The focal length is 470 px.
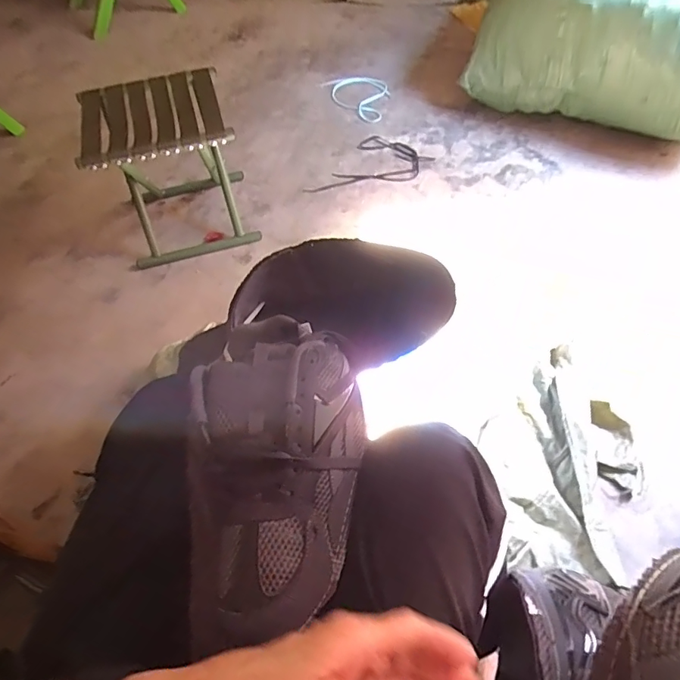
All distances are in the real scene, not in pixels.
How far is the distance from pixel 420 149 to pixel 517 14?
0.424 metres

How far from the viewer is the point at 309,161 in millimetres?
1405

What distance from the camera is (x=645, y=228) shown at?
118.4 cm

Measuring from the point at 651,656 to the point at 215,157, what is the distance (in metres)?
1.211

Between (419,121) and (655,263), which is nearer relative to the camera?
(655,263)

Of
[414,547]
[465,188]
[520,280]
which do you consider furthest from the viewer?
[465,188]

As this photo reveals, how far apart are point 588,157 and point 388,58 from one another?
88.2 centimetres

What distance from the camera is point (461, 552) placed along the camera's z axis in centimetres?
32.9

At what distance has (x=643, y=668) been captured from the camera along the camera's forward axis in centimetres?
21.1

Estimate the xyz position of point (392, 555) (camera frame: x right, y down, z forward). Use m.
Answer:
(0.036, 0.148, 0.322)

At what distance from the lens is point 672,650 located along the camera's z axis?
209 millimetres

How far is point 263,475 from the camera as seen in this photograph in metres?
0.323

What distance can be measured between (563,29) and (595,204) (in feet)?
1.534

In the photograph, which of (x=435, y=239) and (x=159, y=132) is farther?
(x=435, y=239)

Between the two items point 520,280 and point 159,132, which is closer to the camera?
point 159,132

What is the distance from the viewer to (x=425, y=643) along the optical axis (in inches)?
10.13

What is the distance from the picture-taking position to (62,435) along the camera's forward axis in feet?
3.056

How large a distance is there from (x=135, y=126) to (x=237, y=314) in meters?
0.800

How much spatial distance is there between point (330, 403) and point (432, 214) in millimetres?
1006

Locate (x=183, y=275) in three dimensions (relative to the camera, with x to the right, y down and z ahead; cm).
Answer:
(-39.9, -16.5, 119.1)

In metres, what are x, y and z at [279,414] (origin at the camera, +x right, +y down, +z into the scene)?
(-0.044, 0.053, 0.335)

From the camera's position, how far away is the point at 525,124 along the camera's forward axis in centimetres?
143.0

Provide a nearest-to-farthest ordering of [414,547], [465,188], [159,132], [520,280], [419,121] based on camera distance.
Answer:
[414,547] → [159,132] → [520,280] → [465,188] → [419,121]
